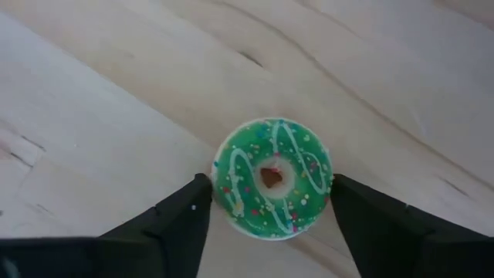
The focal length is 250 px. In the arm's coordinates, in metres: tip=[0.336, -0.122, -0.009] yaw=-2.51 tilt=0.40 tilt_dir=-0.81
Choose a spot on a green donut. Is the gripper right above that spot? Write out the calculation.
Green donut: pixel (272, 179)
Where the gripper would land: (271, 183)
Error right in the picture ≈ 0.000 m
Error up in the picture ≈ 0.003 m
Picture right, in the arm's axes = (cos(yaw), sin(yaw)) = (cos(-2.51), sin(-2.51)) = (-0.807, -0.590)
Picture up, in the arm's axes = (-sin(yaw), cos(yaw)) = (0.590, -0.807)
Move = error right × picture right + error up × picture up = 0.000 × (-0.807, -0.590) + 0.003 × (0.590, -0.807) = (0.002, -0.002) m
New position = tip + move = (0.336, -0.122) + (0.002, -0.002) = (0.338, -0.124) m
Distance to move = √(0.002² + (-0.002)²) = 0.003 m
Lined up (within 0.02 m)? 0.003 < 0.02, so yes
